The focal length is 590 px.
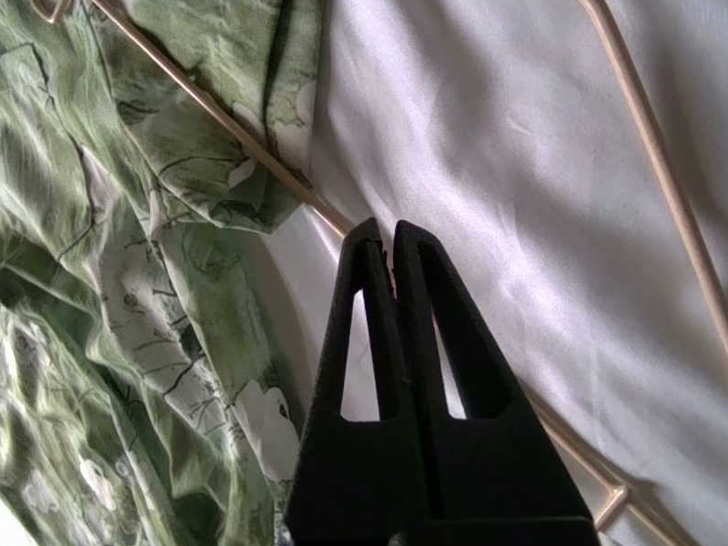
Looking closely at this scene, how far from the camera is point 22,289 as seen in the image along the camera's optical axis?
345 mm

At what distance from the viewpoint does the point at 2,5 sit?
0.826ft

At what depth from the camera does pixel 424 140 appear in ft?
0.581

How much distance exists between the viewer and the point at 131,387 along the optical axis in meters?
0.340

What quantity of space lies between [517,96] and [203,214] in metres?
0.108

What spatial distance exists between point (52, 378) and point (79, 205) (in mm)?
165

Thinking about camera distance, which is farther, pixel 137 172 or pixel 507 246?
pixel 137 172

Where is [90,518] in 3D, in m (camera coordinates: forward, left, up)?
(0.460, 0.220, -0.196)

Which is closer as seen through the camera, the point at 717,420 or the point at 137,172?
the point at 717,420

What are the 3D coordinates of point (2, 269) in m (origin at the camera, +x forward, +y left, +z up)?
(0.341, 0.218, 0.002)

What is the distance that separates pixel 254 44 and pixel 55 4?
0.115 meters

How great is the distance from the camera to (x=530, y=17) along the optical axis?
0.147m

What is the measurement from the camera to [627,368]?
16.9 centimetres

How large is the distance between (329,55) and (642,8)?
91 millimetres

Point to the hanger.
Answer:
(681, 205)

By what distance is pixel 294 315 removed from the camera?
242mm

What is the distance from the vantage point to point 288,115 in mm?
196

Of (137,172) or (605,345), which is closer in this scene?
(605,345)
